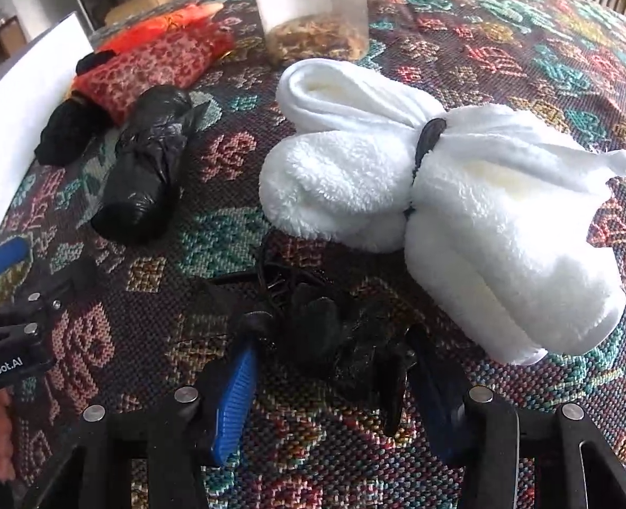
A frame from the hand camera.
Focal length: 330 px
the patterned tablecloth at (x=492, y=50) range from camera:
8.4 inches
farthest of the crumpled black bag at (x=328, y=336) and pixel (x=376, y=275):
pixel (x=376, y=275)
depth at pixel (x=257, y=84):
8.8 inches
